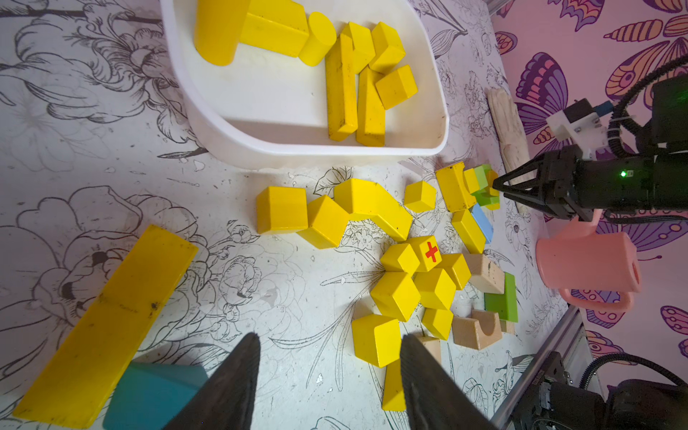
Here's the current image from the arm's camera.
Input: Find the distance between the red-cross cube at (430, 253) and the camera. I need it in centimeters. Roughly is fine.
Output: 25 centimeters.
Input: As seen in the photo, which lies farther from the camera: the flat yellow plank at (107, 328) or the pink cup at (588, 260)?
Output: The pink cup.
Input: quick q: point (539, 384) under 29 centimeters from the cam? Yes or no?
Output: No.
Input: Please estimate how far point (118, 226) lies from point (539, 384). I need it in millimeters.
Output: 552 millimeters.
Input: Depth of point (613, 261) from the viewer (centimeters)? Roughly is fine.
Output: 39 centimeters.
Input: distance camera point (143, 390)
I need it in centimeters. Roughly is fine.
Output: 13 centimeters.
